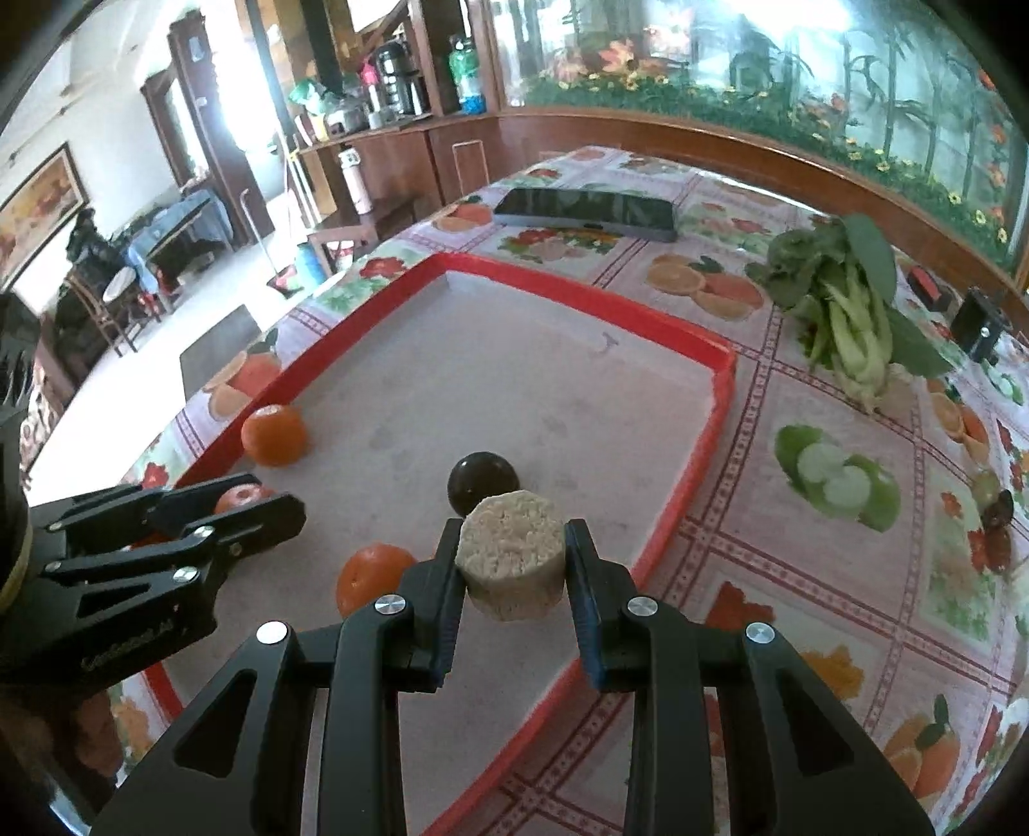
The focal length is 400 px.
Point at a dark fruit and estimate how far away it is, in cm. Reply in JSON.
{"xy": [483, 479], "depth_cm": 14.8}
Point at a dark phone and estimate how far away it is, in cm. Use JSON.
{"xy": [585, 212], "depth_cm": 30.7}
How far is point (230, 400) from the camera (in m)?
0.222
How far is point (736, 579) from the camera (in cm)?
13.1
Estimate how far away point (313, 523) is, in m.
0.167
